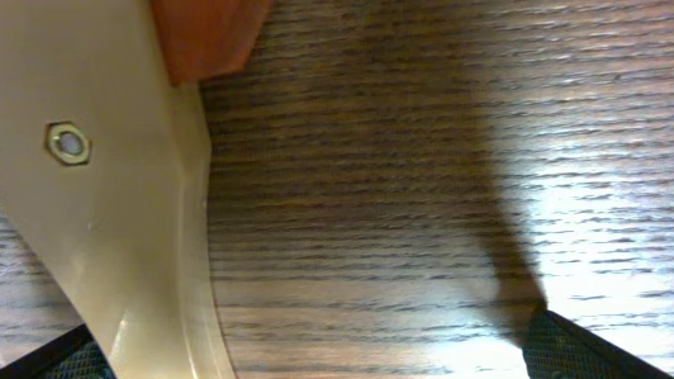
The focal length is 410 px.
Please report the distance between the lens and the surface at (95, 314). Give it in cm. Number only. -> 7.8
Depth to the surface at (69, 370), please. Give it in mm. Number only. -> 71
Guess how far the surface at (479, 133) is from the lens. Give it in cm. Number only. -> 7.8
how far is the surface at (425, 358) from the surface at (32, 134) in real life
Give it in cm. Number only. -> 9.4
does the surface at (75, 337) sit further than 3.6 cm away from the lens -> yes
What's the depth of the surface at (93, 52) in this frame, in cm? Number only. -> 6.1
